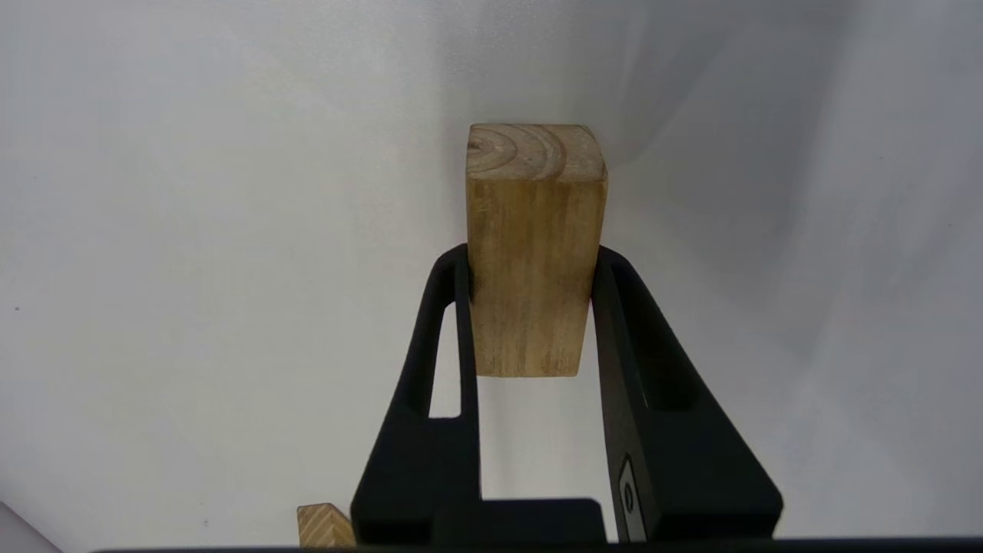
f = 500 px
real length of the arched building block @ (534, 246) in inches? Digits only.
2.5
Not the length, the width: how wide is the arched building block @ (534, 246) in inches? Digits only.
1.1
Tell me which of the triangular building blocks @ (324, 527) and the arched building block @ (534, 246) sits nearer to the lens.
arched building block
